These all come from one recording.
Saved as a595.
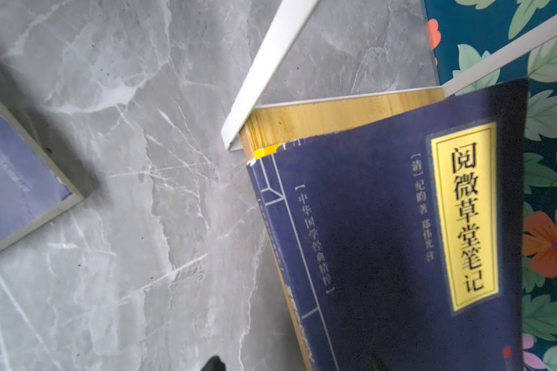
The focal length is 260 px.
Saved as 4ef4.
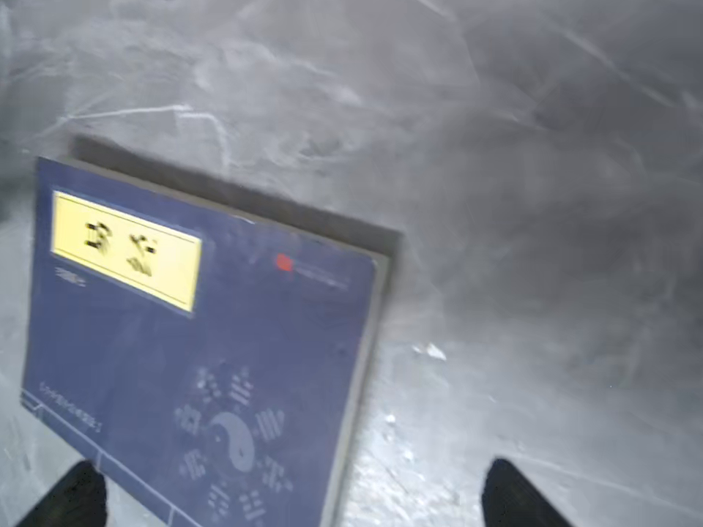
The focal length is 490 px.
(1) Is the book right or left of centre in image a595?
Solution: Right
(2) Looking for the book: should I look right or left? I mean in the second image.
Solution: Left
